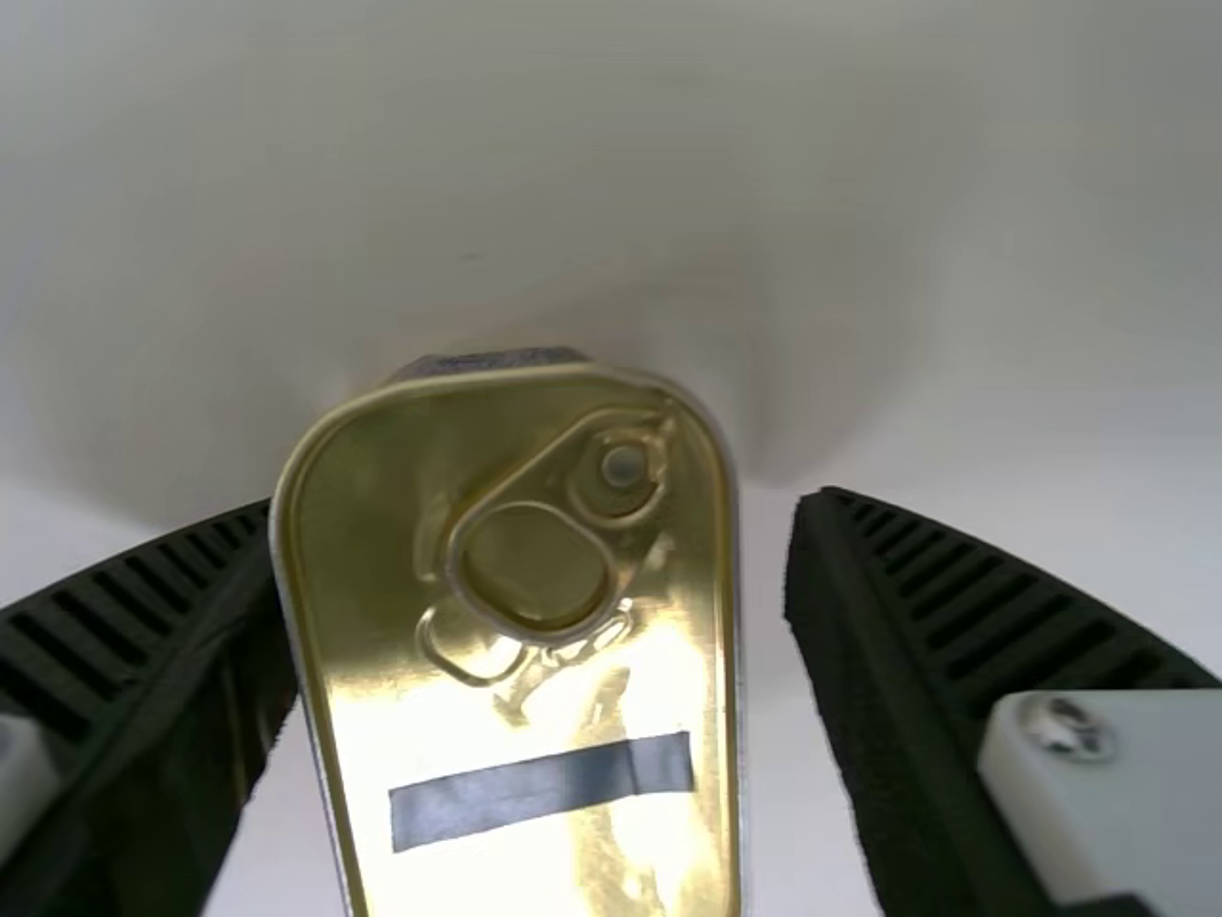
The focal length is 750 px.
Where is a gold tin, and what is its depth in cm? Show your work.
Pixel: (503, 530)
Edge pixels: (294, 639), (733, 631)
Span in the image = √((733 - 294)² + (639 - 631)²) = 439 px
True span ≈ 5.6 cm
Depth = focal length × true span / span in the image = 750 × 5.6 / 439 = 9.6 cm
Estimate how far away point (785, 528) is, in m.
0.148
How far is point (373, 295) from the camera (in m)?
0.123
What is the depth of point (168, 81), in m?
0.110
